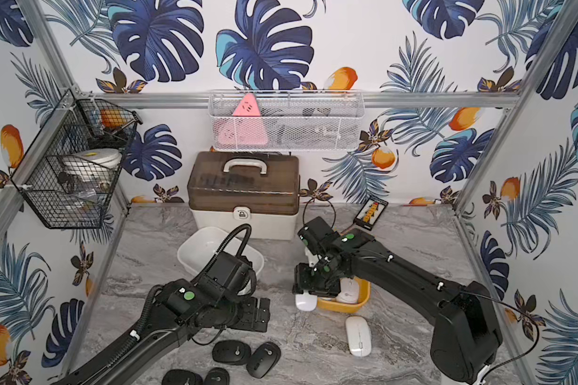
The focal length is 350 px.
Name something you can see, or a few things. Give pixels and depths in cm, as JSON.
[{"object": "small black phone", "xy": [371, 211], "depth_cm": 119.9}, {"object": "black wire basket", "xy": [68, 180], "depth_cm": 95.7}, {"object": "pink triangle card", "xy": [245, 128], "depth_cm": 88.5}]
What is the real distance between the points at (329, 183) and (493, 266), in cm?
57.9
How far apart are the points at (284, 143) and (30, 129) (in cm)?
58.7
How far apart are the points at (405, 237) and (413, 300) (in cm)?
65.8
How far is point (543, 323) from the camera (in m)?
0.88
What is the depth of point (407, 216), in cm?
121.0
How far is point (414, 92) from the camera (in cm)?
94.7
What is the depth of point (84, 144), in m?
0.94
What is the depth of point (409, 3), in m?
0.79
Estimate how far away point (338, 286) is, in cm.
81.6
